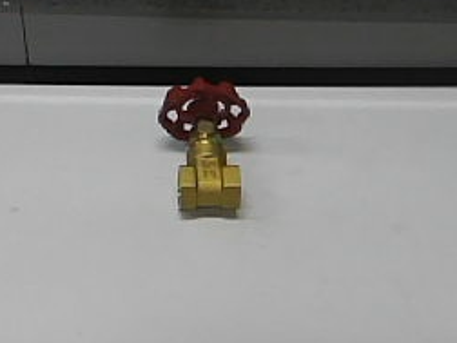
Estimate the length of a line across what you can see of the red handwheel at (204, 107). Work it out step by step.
Actual size: about 5.1 cm
Opposite edges: (159, 111), (246, 104)
Size in pixels = sqrt((246 - 159)^2 + (111 - 104)^2) = 87 px
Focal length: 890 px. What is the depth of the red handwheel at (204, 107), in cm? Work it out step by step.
Distance from the camera = focal length * actual size / size in pixels = 890 * 5.1 / 87 = 52.2 cm
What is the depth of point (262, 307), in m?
0.450
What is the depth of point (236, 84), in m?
0.588
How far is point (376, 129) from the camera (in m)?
0.554
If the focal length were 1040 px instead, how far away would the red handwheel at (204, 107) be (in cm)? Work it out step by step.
Distance from the camera = focal length * actual size / size in pixels = 1040 * 5.1 / 87 = 61.0 cm
